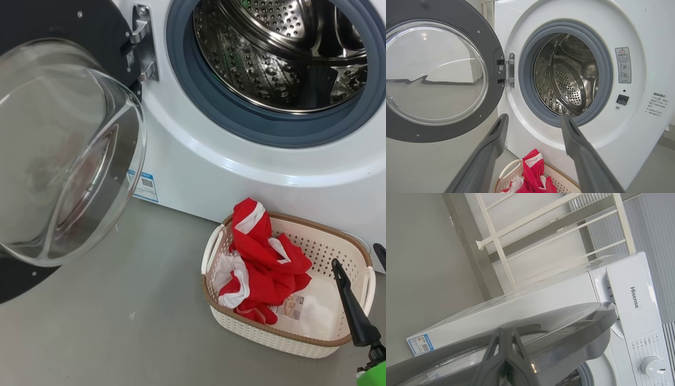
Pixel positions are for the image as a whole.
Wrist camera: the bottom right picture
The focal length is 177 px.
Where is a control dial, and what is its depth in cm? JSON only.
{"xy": [649, 365], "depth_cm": 43.9}
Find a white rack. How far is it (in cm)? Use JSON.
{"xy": [542, 212], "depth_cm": 109.5}
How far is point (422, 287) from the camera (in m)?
0.87
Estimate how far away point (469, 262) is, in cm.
130.8
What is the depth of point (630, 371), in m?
0.46
